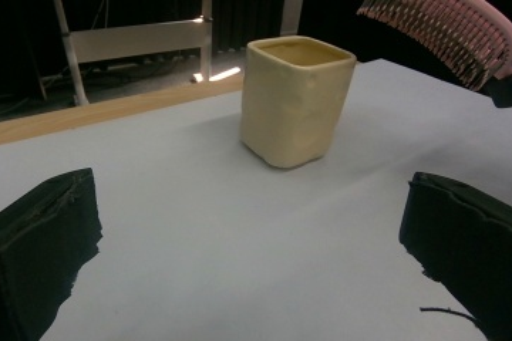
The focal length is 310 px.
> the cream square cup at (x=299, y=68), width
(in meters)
My estimate is 0.098m.
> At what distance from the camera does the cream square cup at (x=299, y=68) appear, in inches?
Its depth is about 9.9in.
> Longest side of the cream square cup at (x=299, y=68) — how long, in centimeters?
Around 13.9cm, longest side.
